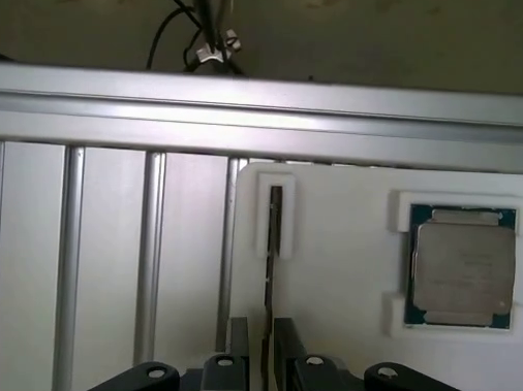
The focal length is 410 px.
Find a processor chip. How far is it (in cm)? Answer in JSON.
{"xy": [463, 265], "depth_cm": 17.1}
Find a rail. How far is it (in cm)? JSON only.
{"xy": [110, 102], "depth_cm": 19.6}
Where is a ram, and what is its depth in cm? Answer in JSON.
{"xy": [268, 288], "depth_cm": 18.5}
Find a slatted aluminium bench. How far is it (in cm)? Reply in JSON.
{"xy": [36, 267], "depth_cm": 19.4}
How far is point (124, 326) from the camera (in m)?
0.193
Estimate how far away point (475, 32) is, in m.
1.037
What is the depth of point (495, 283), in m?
0.171
